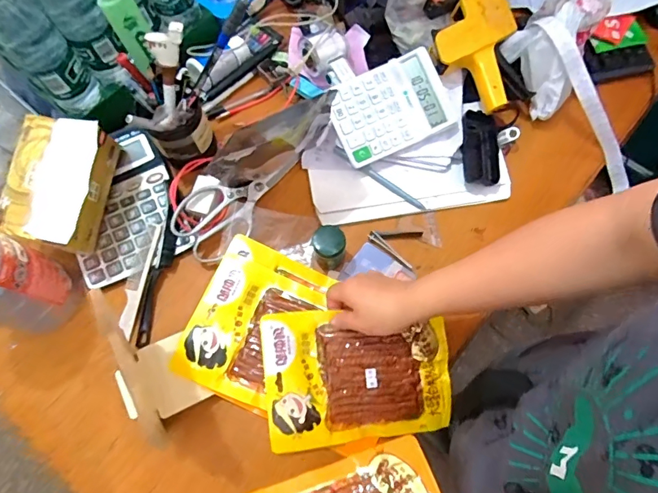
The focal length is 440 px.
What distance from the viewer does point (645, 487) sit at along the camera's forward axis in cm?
20.3

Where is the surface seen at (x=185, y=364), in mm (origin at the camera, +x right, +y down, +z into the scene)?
(-173, 143, 526)

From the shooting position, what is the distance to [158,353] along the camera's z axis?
1.727 ft

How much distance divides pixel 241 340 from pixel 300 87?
1.262 feet

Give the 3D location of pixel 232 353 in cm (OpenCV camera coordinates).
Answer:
(-11.8, 13.1, 53.6)

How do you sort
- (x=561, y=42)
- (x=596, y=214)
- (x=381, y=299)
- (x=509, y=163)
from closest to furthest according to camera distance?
(x=596, y=214) → (x=381, y=299) → (x=561, y=42) → (x=509, y=163)

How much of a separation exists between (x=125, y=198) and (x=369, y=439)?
452 mm

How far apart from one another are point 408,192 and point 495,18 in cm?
26.8

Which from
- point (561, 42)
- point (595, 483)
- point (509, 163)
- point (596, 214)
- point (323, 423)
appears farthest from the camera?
point (509, 163)

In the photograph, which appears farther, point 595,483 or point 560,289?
point 560,289

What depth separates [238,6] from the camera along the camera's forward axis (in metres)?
0.46

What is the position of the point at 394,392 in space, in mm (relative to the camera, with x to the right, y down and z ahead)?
(77, 172, 514)

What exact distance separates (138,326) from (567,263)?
496 mm

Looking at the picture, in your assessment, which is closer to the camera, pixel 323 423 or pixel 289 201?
pixel 323 423

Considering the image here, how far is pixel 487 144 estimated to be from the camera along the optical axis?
2.048 feet

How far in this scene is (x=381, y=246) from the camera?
1.939ft

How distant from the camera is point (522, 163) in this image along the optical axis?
63.6 cm

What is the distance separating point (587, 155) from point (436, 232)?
0.850 feet

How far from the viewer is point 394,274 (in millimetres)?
578

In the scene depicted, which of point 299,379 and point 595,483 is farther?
point 299,379

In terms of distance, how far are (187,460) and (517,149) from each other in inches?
23.83

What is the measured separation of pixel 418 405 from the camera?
1.696 feet

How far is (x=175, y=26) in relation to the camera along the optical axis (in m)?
0.51
